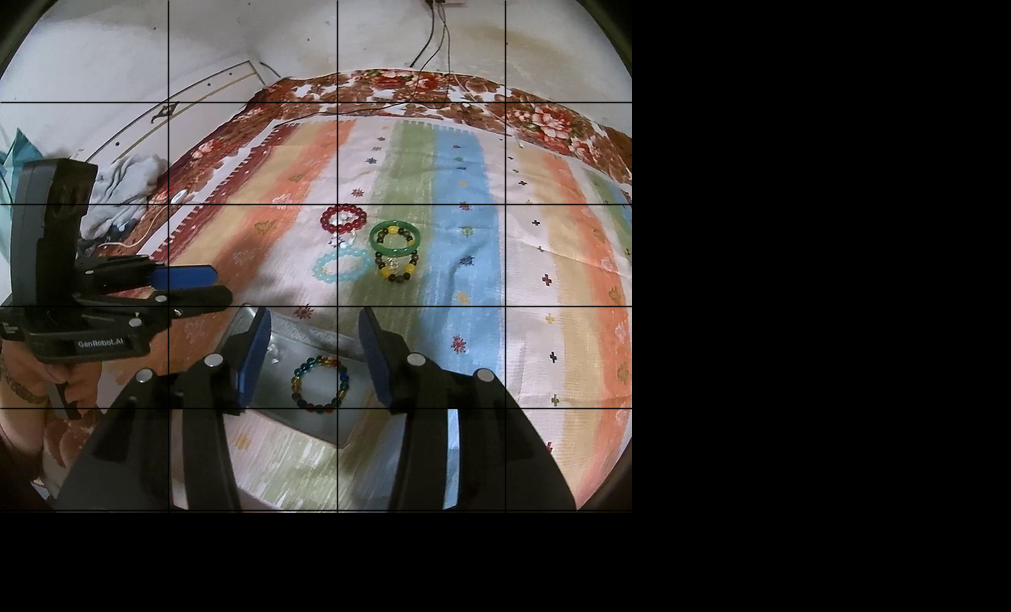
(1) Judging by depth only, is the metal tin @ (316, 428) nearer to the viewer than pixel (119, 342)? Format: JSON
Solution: {"estimate": false}
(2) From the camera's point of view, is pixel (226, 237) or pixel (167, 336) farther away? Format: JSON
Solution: {"estimate": "pixel (226, 237)"}
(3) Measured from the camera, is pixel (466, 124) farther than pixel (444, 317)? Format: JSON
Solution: {"estimate": true}
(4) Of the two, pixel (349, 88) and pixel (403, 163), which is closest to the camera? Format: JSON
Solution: {"estimate": "pixel (403, 163)"}
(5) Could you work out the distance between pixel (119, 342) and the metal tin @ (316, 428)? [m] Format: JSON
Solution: {"estimate_m": 0.20}
